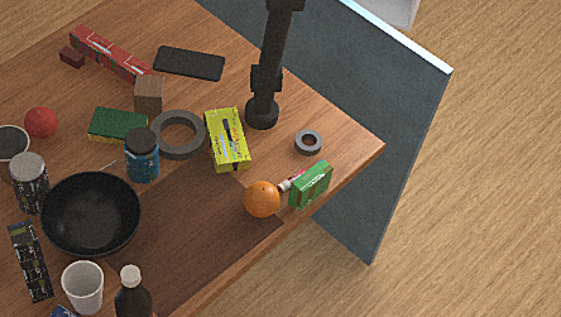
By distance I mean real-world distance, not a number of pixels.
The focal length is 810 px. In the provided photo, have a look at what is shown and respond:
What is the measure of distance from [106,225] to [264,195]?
0.993 ft

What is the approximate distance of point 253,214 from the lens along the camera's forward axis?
4.973 feet

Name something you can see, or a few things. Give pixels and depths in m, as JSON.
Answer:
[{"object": "cup", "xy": [82, 284], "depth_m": 1.395}, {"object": "bottle", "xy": [134, 311], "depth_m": 1.239}, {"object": "phone", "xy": [188, 63], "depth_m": 1.750}]

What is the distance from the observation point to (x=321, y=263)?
2.31 meters

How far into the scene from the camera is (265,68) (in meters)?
1.51

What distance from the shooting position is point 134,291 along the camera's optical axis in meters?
1.21

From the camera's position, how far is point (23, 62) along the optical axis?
171.6 cm

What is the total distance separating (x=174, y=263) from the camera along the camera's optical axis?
1.47 metres

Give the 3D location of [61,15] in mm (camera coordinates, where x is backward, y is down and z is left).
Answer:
(-2778, -496, 761)

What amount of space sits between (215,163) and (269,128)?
0.15 m

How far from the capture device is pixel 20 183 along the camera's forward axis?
1.41 metres

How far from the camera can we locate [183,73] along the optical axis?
5.684 ft

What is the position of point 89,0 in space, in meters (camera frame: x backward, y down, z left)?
(-2.834, -0.558, 0.676)
